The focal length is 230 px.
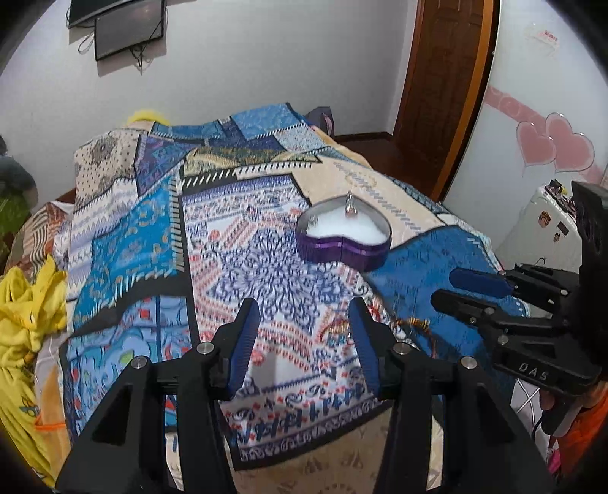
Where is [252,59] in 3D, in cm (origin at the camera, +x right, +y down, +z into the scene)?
(-32.0, -113.0, 106.9)

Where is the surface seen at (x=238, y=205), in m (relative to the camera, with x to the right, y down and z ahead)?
(-0.089, -0.053, 0.303)

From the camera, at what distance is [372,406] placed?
0.459ft

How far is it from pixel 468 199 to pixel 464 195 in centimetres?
3.5

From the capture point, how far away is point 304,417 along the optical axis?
0.126 m

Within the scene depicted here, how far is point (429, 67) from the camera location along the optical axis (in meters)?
1.310

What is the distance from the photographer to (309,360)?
0.549 feet

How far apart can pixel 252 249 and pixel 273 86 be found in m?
1.470

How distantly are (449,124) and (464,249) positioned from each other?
1.796 meters

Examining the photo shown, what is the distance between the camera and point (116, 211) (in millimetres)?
363

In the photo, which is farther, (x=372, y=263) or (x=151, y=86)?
(x=151, y=86)

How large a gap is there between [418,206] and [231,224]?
273mm

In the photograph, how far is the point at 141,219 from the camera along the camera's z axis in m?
0.257

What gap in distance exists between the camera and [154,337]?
0.473 feet

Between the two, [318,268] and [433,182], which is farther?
[433,182]

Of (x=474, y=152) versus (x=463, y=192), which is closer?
(x=474, y=152)

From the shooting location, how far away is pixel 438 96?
4.560 ft

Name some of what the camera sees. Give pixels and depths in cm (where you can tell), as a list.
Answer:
- screen (129, 34)
- purple heart-shaped box (344, 241): 22.7 cm
- white appliance (550, 224)
- patchwork bed cover (227, 227): 27.6 cm
- wooden door (448, 76): 120.5 cm
